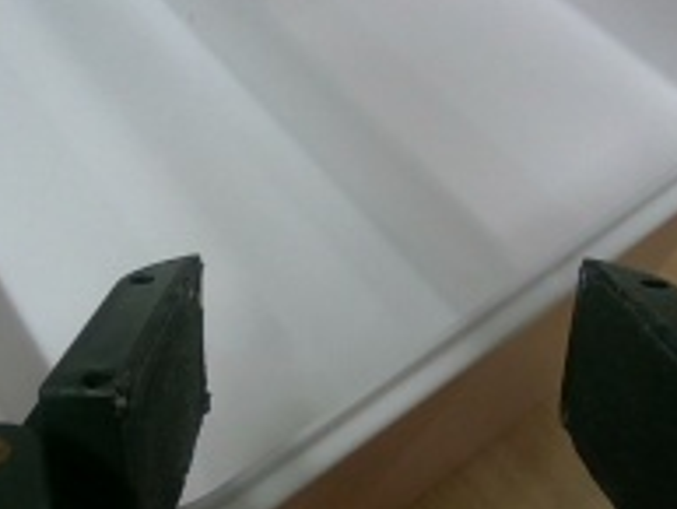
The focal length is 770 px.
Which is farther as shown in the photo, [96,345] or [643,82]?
[643,82]

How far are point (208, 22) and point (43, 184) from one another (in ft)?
0.210

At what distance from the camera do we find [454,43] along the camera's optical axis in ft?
0.827

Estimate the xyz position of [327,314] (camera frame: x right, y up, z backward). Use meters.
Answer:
(-0.003, -0.014, -0.178)

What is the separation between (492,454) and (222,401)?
10.1cm

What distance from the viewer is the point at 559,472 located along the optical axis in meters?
0.230

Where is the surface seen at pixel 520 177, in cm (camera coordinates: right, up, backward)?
(5.3, 2.2, -22.5)

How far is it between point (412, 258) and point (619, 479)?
102 mm

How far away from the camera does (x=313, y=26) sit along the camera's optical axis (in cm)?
25.7

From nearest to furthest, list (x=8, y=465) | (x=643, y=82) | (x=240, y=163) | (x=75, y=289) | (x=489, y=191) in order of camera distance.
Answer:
(x=8, y=465) → (x=75, y=289) → (x=240, y=163) → (x=489, y=191) → (x=643, y=82)

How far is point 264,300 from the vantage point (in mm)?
178

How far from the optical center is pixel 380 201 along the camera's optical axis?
0.192 metres

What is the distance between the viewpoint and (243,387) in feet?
0.552

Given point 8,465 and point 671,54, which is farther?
point 671,54

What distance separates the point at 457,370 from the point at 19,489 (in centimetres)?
6.6

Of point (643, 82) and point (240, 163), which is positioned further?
point (643, 82)

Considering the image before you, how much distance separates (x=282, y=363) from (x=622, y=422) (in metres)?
0.095

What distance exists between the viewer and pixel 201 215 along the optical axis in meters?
0.188

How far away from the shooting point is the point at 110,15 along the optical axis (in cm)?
21.5

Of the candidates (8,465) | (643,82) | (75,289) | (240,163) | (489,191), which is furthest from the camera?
(643,82)

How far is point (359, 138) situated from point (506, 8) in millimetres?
100

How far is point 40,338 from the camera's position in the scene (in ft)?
0.556

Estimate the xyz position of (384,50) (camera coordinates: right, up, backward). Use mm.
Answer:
(15, 66, -251)
